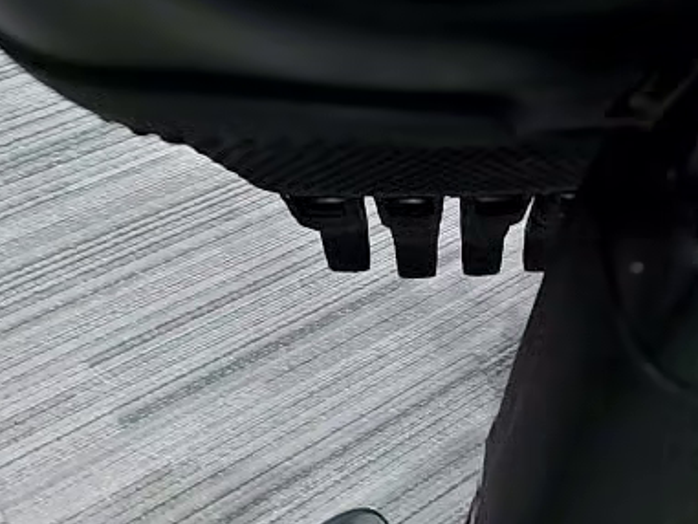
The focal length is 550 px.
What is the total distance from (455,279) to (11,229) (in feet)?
1.550

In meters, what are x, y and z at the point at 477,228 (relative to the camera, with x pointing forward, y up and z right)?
(0.135, 0.008, 0.032)

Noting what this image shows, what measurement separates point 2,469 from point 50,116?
0.389 m

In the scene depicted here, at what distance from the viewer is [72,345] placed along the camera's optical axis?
0.618 metres

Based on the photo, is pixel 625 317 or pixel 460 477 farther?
pixel 460 477

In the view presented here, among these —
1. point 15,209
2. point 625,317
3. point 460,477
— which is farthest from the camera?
point 15,209

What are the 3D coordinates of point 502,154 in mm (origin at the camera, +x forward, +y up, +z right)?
(68, 13, 19)

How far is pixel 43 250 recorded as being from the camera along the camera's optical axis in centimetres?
66.2

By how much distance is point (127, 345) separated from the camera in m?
0.616

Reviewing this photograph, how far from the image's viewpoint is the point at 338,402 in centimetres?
58.6

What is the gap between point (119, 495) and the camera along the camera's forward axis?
1.828 ft

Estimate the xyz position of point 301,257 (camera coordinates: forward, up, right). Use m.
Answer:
(0.655, 0.003, -0.050)

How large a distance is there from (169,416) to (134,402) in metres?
0.037

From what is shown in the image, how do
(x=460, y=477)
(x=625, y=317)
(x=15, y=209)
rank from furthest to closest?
1. (x=15, y=209)
2. (x=460, y=477)
3. (x=625, y=317)

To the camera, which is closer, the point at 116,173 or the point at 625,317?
the point at 625,317

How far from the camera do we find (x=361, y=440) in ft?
1.863

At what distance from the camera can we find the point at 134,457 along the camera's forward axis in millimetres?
571

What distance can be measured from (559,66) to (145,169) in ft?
2.286

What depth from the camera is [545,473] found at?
0.185 feet

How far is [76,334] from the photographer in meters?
0.623

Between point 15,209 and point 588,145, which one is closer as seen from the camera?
point 588,145
